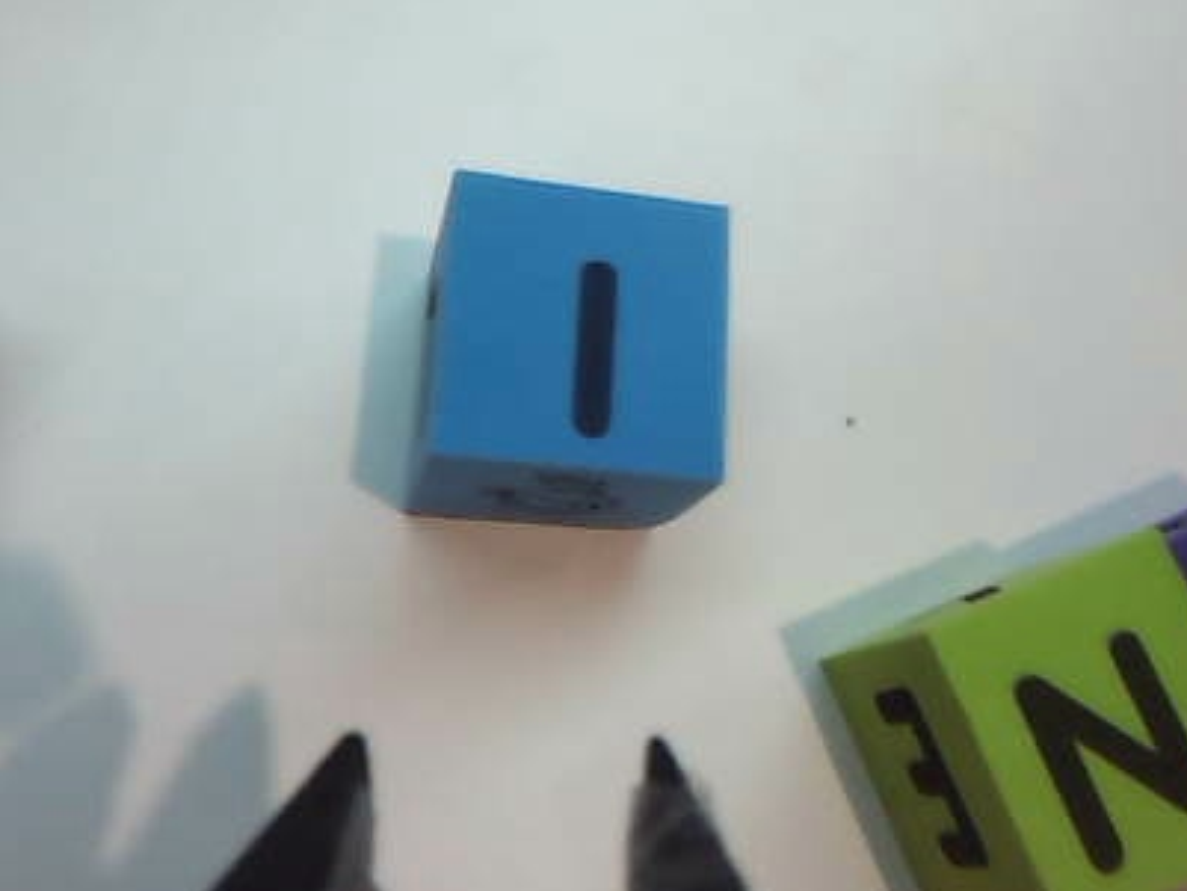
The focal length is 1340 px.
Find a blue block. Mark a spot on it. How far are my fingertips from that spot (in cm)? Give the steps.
Where the fingertips would meet: pixel (503, 791), depth ≈ 9.5 cm
Blue block: pixel (572, 404), depth ≈ 22.0 cm
Ahead = object depth − fingertip depth = 22.0 − 9.5 = 12.5 cm
Right of the fingertips ≈ -0.1 cm
Down from the fingertips ≈ -1.3 cm
Distance = √(ahead² + right² + down²) = √(12.5² + (-0.1)² + (-1.3)²) = 12.6 cm
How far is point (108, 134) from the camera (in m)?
0.271
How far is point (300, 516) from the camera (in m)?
0.251
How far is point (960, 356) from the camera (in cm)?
29.7
